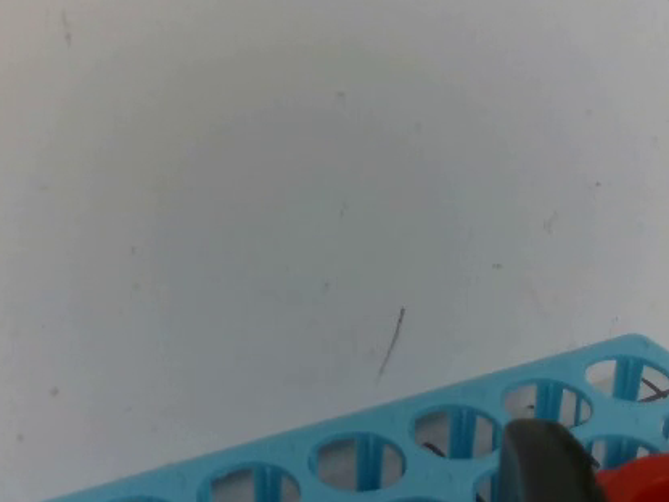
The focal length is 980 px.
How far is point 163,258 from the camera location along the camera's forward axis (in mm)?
274

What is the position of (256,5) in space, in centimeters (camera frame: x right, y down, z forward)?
(-2.1, -6.5, 25.9)

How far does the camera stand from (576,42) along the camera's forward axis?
12.57 inches

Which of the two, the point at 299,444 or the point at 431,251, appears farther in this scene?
the point at 431,251

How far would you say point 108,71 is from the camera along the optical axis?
24.6 cm

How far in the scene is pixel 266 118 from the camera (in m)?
0.273

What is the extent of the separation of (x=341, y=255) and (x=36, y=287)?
9.4 centimetres

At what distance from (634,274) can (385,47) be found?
153mm

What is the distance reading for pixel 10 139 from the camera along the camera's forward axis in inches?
9.48

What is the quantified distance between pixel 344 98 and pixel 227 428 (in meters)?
0.110

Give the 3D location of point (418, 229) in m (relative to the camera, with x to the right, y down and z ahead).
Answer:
(0.027, -0.007, 0.316)

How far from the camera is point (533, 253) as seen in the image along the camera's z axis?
347 mm

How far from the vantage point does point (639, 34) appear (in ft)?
1.088

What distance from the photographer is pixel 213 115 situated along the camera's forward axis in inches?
10.42

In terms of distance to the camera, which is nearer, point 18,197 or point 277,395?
point 18,197

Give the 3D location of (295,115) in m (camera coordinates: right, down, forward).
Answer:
(-0.011, -0.039, 0.277)

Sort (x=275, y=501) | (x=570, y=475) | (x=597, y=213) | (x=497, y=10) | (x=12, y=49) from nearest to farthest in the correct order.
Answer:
1. (x=570, y=475)
2. (x=12, y=49)
3. (x=275, y=501)
4. (x=497, y=10)
5. (x=597, y=213)

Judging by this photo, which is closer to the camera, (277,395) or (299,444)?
(299,444)

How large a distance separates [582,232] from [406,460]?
5.15 inches

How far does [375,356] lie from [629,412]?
0.273 ft

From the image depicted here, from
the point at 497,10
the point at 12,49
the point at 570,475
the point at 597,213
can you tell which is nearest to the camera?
the point at 570,475

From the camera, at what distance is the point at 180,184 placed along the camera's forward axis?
0.268 m

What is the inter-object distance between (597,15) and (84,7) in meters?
0.168
